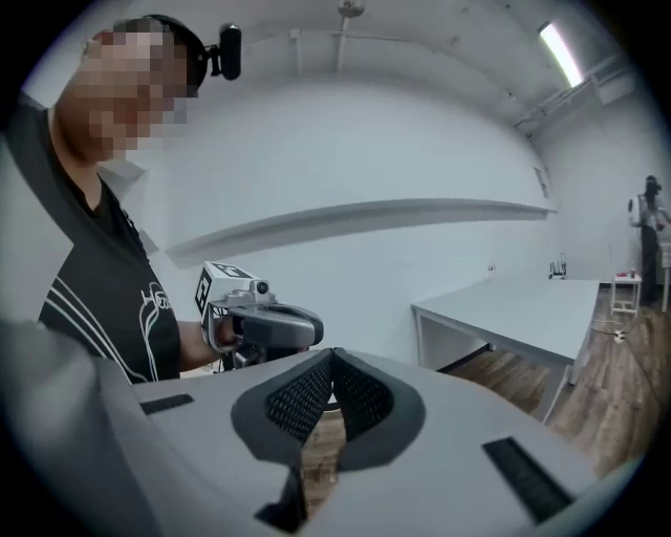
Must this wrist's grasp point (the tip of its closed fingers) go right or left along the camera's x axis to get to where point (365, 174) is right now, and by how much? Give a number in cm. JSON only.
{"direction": "right", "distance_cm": 20.6}

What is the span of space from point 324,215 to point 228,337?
995 mm

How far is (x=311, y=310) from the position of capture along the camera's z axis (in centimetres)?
106.5

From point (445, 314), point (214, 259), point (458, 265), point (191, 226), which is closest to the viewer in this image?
point (445, 314)

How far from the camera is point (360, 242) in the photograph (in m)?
1.094

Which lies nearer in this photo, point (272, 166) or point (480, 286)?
point (272, 166)

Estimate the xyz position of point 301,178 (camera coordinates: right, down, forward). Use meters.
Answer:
(-0.214, -0.583, 0.911)

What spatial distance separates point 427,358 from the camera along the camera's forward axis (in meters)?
1.127

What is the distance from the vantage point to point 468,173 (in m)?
1.033

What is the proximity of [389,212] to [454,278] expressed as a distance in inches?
30.93

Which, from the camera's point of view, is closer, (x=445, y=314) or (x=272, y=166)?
(x=445, y=314)

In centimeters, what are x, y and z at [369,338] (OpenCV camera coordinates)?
(25.1, 49.4, 109.6)

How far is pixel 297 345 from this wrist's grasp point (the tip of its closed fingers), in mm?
37

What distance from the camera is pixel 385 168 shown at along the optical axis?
0.957 m

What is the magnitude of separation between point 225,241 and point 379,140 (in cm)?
135.4

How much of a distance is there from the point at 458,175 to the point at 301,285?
1.563 meters

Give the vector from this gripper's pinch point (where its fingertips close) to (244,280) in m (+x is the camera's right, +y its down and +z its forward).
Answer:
(-0.117, -0.040, 0.094)

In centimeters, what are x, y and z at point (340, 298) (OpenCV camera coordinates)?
(3.4, 19.0, 108.1)

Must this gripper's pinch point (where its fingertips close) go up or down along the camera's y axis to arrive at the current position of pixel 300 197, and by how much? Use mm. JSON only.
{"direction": "up", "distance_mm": 503}

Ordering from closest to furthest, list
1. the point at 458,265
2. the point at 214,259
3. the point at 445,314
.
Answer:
the point at 445,314, the point at 214,259, the point at 458,265

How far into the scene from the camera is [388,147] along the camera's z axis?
0.962 metres

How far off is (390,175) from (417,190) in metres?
0.222

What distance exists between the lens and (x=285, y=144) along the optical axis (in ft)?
2.945

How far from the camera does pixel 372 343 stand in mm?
1097

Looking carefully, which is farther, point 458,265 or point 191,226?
point 458,265

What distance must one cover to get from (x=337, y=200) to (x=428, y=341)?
1.274 meters

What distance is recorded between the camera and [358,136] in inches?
37.07
